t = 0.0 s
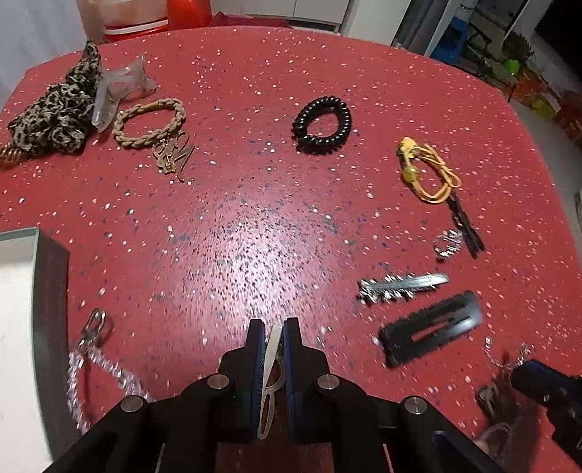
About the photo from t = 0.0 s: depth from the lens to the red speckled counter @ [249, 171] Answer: 18.3 centimeters
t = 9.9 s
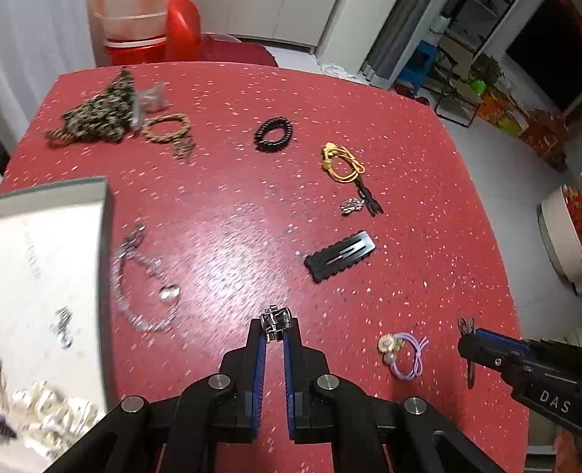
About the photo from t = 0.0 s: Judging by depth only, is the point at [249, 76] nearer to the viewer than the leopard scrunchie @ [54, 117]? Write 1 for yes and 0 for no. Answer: 0
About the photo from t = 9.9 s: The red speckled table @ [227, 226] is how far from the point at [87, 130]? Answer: 22.0 centimeters
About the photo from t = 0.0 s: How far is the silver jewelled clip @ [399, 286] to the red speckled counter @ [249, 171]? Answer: 12.1 centimeters
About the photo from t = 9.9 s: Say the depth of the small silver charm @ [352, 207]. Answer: 32.5 centimeters
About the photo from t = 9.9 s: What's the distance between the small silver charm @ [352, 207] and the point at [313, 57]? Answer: 169.3 centimeters
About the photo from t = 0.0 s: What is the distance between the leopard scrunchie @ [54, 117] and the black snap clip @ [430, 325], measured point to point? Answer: 31.0 centimeters
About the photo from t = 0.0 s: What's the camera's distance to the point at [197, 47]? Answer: 24.2 centimeters
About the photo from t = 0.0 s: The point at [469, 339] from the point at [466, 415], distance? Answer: 5.7 centimeters
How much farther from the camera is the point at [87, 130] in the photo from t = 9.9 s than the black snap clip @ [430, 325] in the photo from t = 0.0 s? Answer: 10.1 centimeters
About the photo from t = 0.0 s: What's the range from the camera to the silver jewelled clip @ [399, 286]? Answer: 16.1 centimeters
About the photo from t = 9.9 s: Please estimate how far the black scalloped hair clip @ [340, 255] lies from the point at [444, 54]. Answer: 200.3 centimeters
